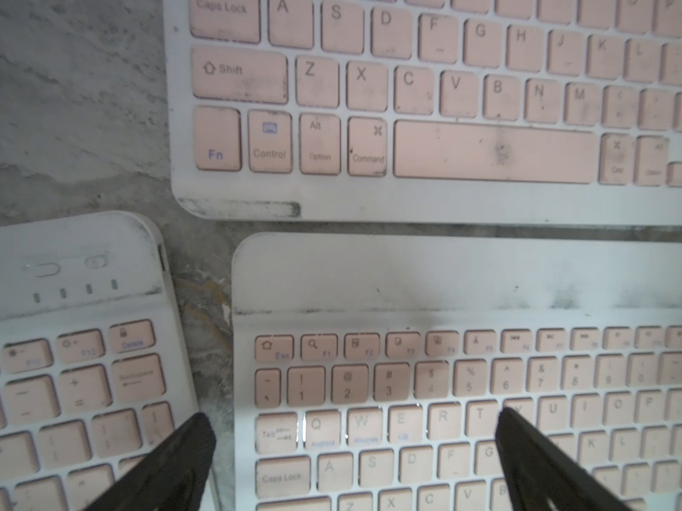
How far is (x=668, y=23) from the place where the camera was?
11.1cm

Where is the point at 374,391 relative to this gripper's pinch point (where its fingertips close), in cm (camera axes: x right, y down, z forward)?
(0.9, 0.0, 2.1)

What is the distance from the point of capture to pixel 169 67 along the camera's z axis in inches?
3.72

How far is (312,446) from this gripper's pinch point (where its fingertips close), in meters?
0.032

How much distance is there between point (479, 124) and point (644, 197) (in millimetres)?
80

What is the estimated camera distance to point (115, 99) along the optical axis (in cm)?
10.1

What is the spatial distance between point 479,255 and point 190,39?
0.126 metres

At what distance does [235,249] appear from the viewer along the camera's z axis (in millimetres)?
109

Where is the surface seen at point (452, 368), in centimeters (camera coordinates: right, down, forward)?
(4.7, 4.5, 11.9)

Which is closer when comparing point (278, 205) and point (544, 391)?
point (278, 205)

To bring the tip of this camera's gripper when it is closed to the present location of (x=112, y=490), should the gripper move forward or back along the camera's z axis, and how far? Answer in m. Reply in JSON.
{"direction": "back", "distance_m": 0.029}

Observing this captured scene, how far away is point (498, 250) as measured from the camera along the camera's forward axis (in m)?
0.116

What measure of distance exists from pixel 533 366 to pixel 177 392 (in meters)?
0.145

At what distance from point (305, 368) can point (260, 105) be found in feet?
0.297

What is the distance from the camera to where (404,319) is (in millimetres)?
115

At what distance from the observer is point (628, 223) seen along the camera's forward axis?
0.114 m

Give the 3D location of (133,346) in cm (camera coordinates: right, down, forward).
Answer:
(-7.4, 3.1, 10.5)

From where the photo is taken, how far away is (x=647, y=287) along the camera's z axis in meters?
0.124

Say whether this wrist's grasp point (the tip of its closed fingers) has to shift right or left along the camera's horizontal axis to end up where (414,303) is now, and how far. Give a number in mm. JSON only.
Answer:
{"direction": "right", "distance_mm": 26}

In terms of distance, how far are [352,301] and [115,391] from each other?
0.091 meters

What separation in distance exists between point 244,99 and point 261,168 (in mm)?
22

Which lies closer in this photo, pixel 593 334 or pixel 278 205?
pixel 278 205

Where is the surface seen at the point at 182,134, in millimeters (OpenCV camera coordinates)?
(-51, -37, 96)

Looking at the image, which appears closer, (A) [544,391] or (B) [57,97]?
(B) [57,97]

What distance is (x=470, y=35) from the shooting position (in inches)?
4.01
